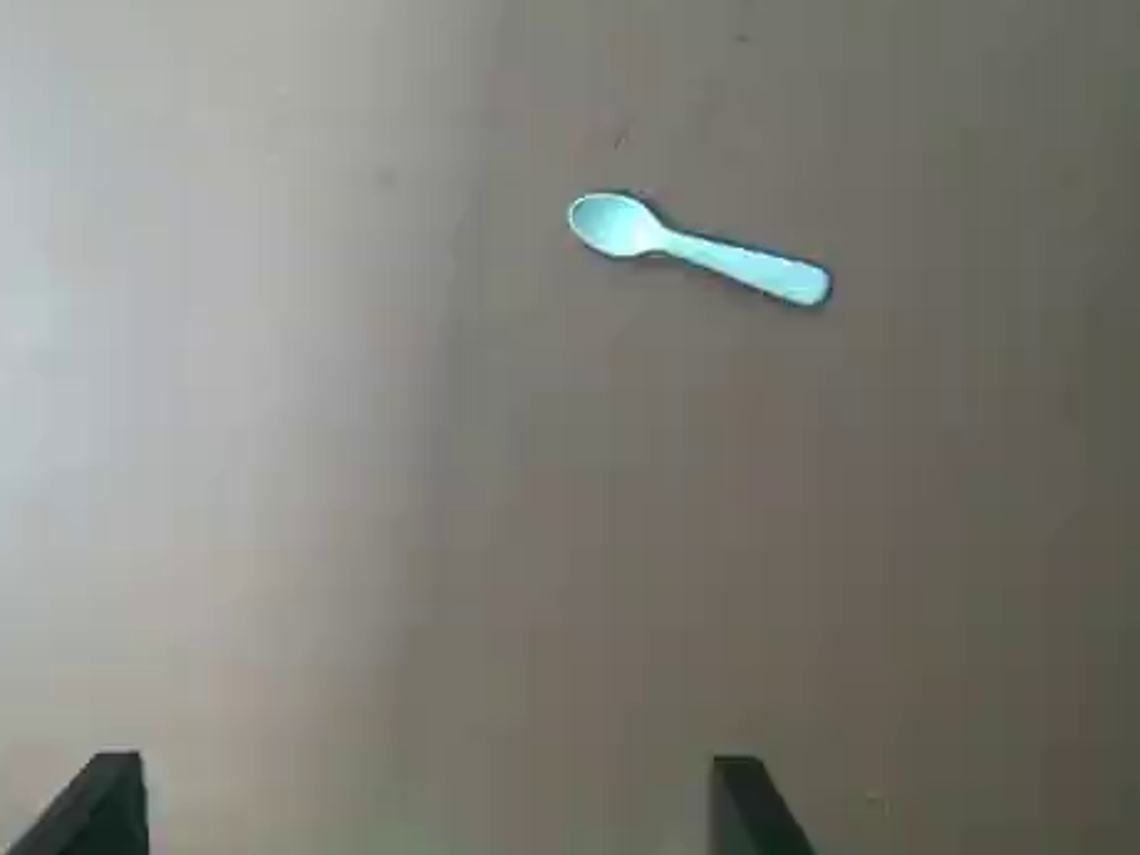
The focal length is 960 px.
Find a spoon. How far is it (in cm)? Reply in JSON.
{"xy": [610, 221], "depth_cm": 55.5}
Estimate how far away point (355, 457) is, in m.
0.59
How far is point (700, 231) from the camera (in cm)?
55.7
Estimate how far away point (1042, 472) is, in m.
0.59
